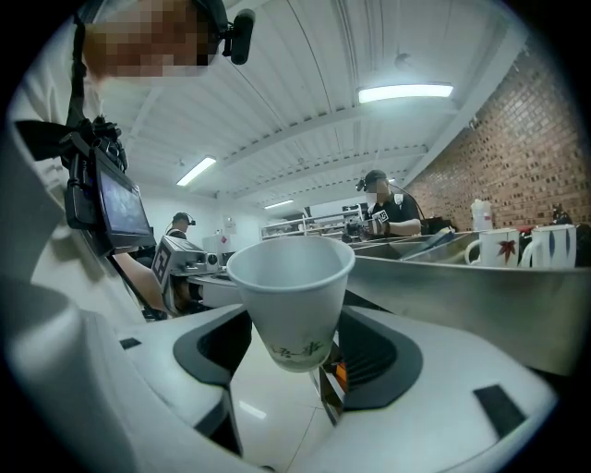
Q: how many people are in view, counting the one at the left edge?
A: three
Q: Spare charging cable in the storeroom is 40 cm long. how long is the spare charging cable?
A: 40 cm
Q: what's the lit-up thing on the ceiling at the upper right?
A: a ceiling light
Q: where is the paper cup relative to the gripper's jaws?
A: The paper cup is between the gripper's two jaws.
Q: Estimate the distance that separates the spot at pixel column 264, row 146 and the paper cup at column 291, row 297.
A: 2.47 metres
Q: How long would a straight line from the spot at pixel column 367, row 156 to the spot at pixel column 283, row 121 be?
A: 1.90 metres
